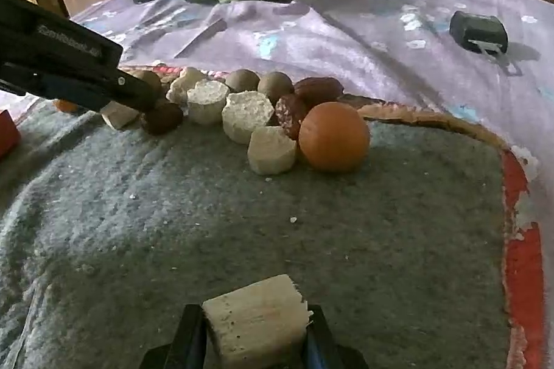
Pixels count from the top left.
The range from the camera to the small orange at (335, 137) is 166 mm.
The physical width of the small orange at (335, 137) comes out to 33 mm.
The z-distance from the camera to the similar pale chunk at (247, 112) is 208 mm.
